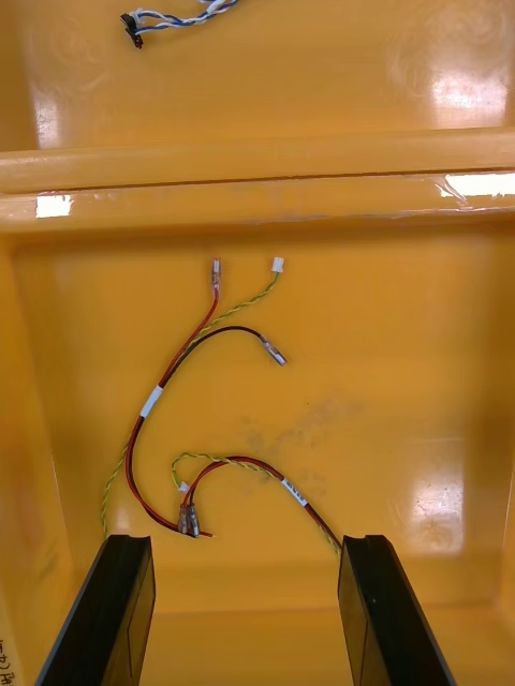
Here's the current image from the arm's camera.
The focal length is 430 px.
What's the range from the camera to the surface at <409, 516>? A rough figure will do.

28 centimeters

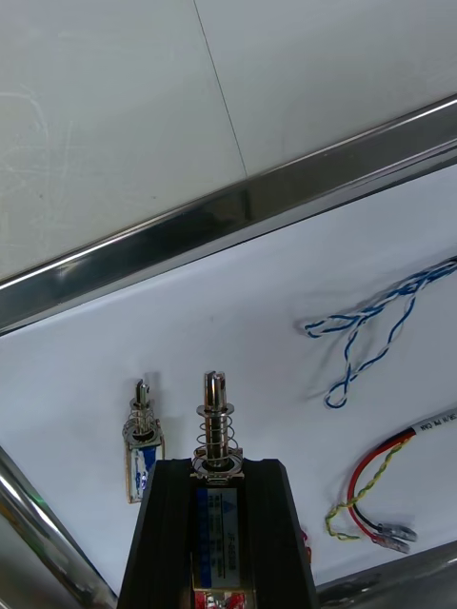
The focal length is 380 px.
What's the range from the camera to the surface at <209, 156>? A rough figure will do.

12 centimeters

